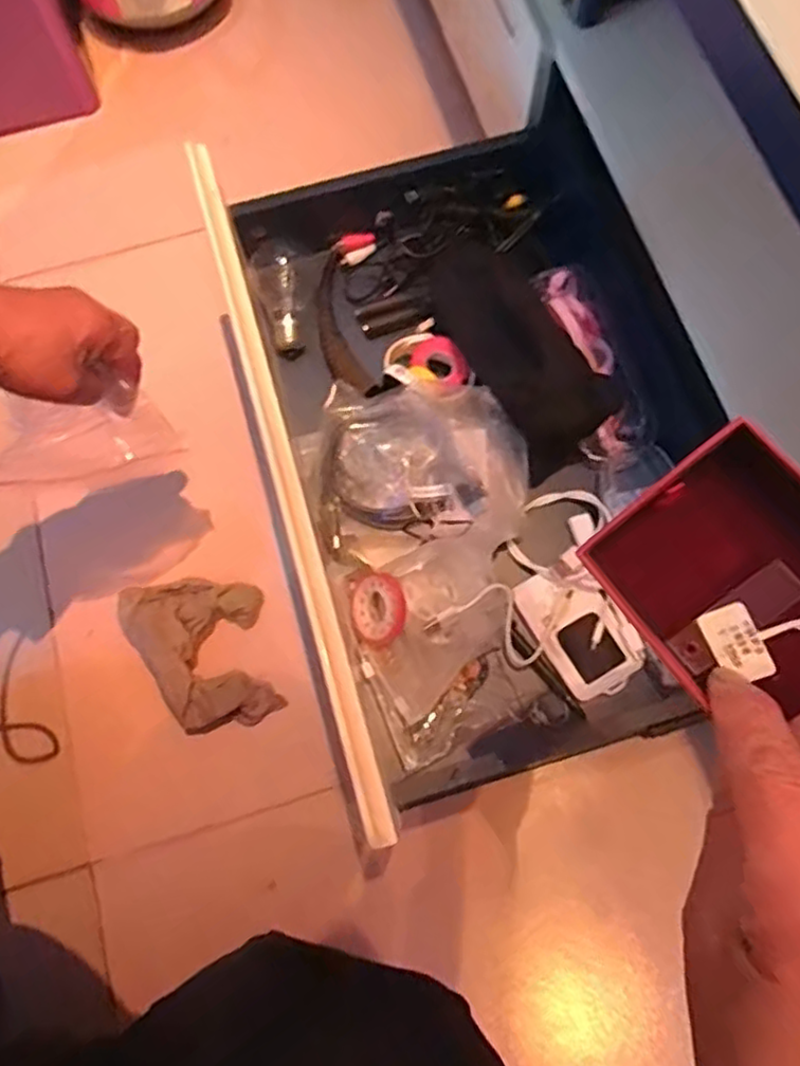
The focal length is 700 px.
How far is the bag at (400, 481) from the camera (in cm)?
54.8
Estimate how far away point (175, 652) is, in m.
0.587
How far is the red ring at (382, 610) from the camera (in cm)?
52.0
